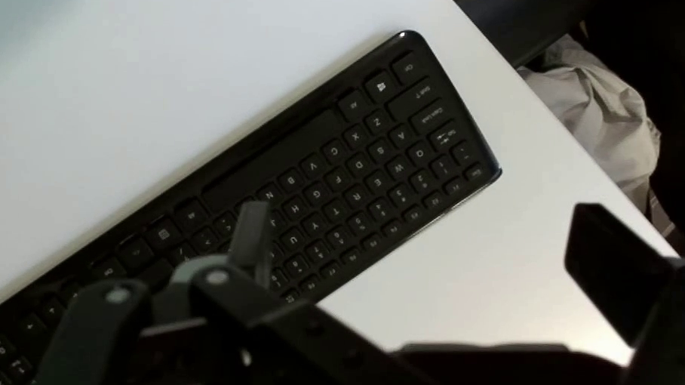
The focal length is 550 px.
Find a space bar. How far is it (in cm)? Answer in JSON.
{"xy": [245, 180], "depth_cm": 39.4}
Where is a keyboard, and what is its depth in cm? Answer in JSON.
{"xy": [370, 158], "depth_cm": 40.7}
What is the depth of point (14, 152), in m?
0.376
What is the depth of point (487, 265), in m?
0.465
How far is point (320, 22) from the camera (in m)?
0.391
